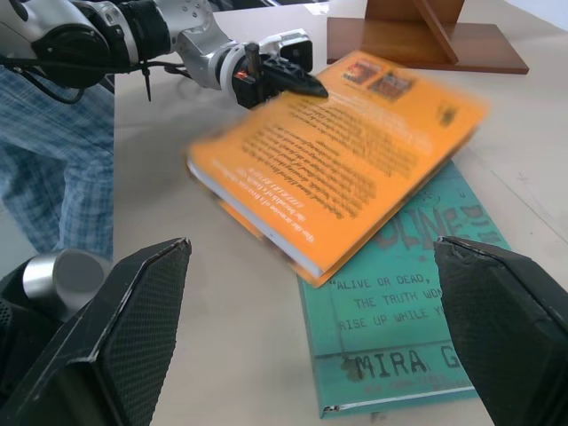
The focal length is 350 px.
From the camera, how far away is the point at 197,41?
37.2 cm

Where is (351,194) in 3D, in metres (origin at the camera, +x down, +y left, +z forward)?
(-0.014, -0.055, 0.270)

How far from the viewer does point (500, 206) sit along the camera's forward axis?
0.343 metres

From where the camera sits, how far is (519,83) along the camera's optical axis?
19.76 inches

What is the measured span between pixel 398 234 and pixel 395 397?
124 mm

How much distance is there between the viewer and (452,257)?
0.090m

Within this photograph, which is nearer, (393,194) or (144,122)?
(393,194)

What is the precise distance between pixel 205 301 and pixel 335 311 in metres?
0.102

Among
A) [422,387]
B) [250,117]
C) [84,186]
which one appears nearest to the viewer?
[422,387]

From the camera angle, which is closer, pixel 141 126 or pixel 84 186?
pixel 141 126

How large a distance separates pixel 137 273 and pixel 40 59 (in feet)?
1.069

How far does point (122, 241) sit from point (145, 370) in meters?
0.269

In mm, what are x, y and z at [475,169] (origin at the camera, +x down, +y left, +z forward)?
(-48, -213, 380)

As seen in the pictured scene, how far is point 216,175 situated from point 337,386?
177mm

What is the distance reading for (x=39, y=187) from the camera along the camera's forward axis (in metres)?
0.844

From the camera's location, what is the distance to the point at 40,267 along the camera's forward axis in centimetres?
38.7

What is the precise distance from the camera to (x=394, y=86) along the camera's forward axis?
35.1 cm

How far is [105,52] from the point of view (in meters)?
0.326

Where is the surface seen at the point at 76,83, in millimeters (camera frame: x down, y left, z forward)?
(-125, 196, 335)

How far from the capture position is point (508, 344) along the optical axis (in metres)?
0.067

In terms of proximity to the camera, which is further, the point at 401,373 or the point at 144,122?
the point at 144,122

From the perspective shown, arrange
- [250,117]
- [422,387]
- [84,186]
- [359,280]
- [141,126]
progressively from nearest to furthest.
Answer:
[422,387]
[359,280]
[250,117]
[141,126]
[84,186]

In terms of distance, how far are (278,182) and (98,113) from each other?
50.9cm
